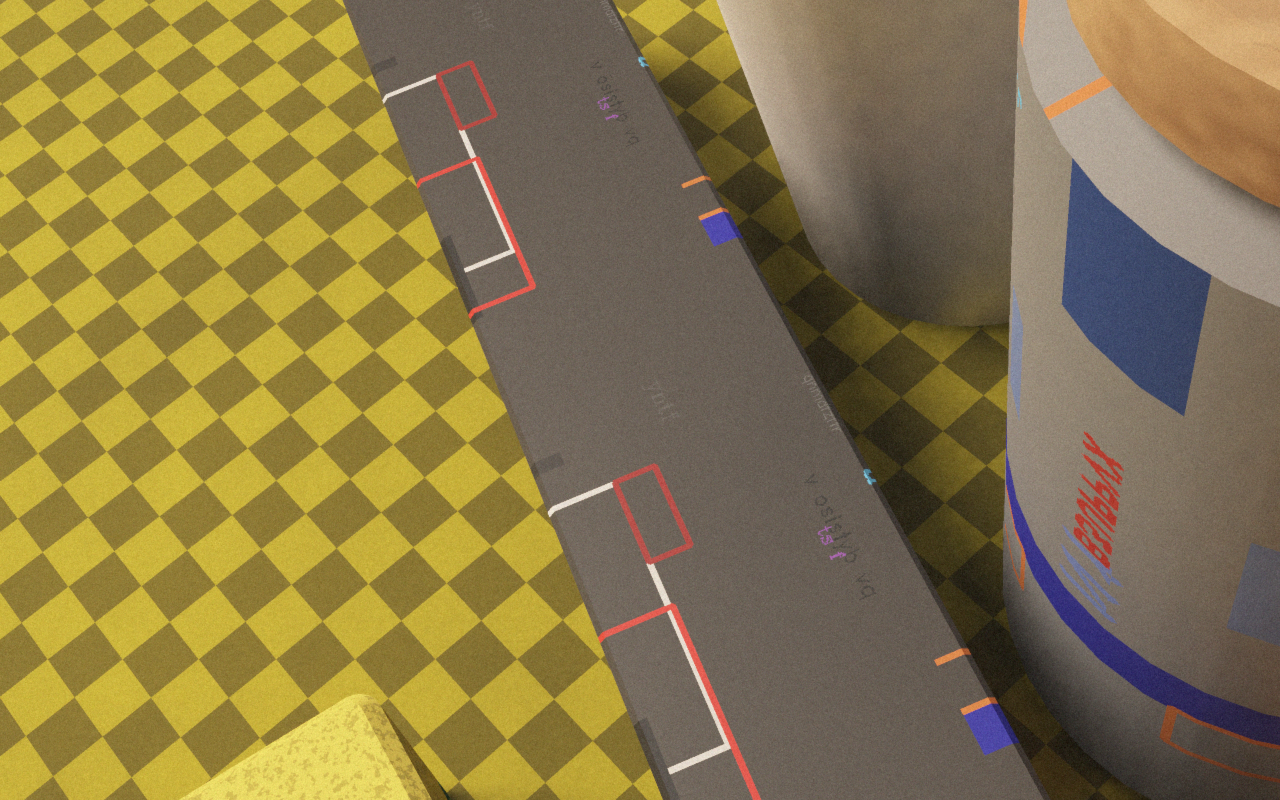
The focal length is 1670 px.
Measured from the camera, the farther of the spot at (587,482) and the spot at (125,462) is the spot at (125,462).
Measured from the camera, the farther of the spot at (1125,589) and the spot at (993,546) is the spot at (993,546).
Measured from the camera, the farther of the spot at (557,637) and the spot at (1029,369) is the spot at (557,637).
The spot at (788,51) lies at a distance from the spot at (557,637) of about nine centimetres.
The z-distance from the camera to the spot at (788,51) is twenty-one centimetres.
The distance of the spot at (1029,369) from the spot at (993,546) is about eight centimetres.
